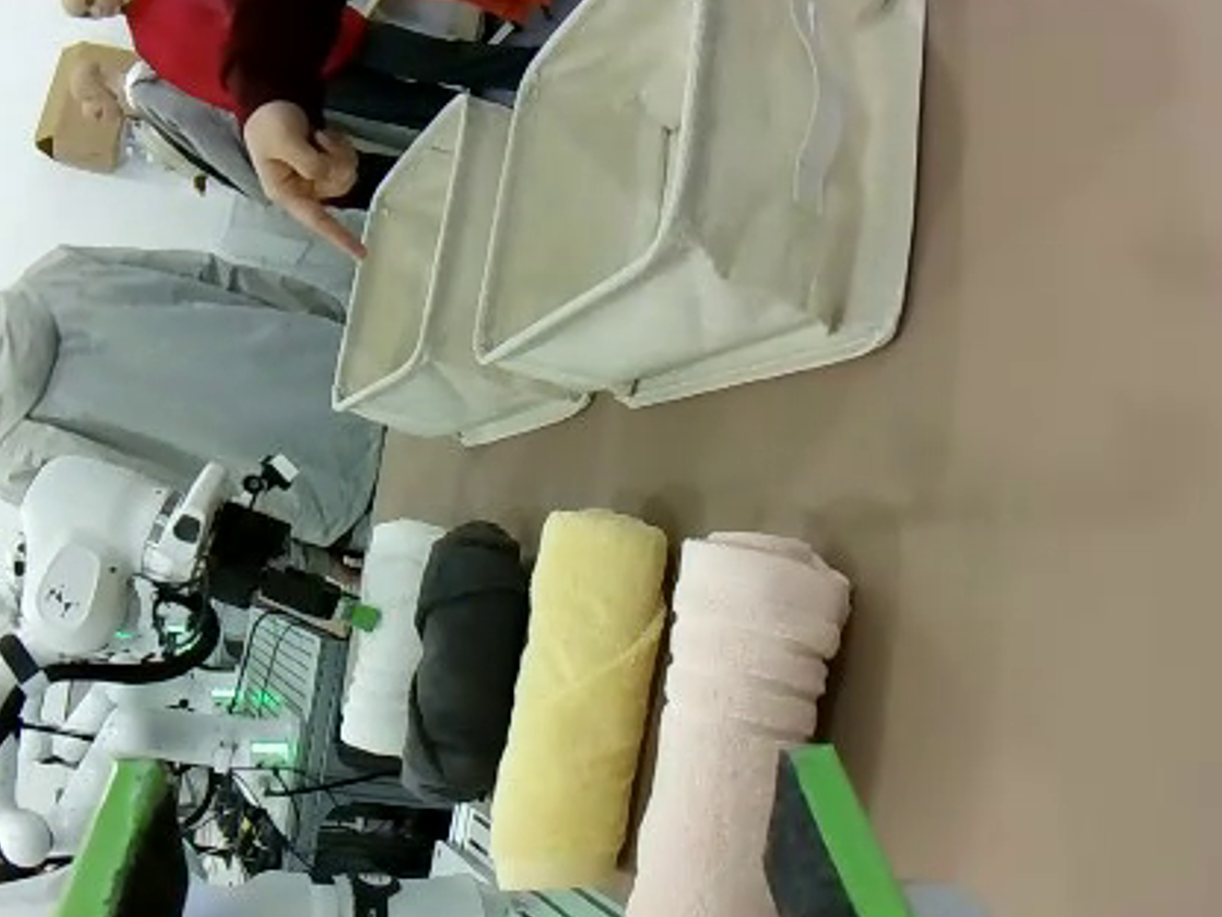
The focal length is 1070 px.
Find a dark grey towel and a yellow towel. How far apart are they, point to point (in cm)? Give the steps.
Dark grey towel: at (471, 609), depth ~ 78.2 cm
Yellow towel: at (583, 700), depth ~ 58.8 cm
Difference in the image plane ~ 7.4 cm
Depth difference = 78.2 - 58.8 = 19.4 cm
Straight-line distance = sqrt(difference in the image plane**2 + depth difference**2) = sqrt(7.4**2 + 19.4**2) = 20.8 cm
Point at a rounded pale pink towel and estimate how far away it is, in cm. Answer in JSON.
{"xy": [759, 603], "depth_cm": 44.8}
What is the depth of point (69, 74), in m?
4.594
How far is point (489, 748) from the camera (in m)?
0.768
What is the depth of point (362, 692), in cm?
94.1
